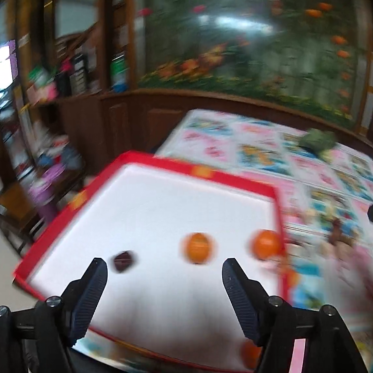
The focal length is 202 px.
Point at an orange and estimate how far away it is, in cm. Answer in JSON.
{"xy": [199, 244], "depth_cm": 19.6}
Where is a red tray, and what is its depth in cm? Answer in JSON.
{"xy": [236, 179], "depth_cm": 30.0}
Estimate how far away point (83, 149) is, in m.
1.575
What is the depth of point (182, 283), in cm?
19.1
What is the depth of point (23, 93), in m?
1.342
